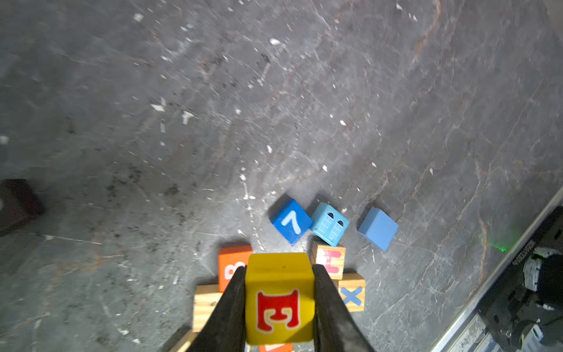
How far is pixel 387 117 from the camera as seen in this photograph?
8.73 inches

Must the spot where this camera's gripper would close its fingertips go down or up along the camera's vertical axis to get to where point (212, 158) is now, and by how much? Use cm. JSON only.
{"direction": "up", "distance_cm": 6.0}

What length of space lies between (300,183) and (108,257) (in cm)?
17.6

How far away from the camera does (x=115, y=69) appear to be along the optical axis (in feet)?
0.541

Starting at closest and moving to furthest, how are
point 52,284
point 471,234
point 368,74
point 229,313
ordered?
point 229,313 < point 52,284 < point 368,74 < point 471,234

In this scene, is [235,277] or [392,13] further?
[392,13]

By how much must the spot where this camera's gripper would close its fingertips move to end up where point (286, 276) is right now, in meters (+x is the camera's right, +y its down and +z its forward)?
(0.002, -0.011, -0.018)

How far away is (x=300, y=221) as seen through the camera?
0.597 feet

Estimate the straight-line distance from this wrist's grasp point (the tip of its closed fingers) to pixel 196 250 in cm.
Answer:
11.2

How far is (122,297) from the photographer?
0.536 feet

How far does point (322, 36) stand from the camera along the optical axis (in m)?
0.206

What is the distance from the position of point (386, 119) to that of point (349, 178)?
0.254 ft

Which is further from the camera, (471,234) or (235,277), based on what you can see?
(471,234)

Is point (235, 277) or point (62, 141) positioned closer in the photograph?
point (235, 277)

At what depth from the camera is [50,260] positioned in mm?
154

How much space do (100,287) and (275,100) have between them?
0.697 ft

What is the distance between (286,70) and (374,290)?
0.237 meters

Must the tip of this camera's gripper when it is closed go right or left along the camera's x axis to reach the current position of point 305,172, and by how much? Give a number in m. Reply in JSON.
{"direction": "right", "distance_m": 0.025}

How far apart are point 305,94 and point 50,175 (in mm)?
224

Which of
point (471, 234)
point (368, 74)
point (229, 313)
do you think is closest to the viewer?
point (229, 313)

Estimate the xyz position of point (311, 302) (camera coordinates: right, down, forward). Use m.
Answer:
(0.012, 0.050, 0.078)

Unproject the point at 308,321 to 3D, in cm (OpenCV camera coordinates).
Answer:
(1.1, 5.7, 7.8)

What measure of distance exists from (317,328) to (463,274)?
0.268 m

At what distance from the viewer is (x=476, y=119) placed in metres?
0.249

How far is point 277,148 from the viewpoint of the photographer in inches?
7.64

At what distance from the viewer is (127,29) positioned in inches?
6.59

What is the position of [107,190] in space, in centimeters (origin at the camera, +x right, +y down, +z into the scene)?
(-14.4, 1.7, 16.2)
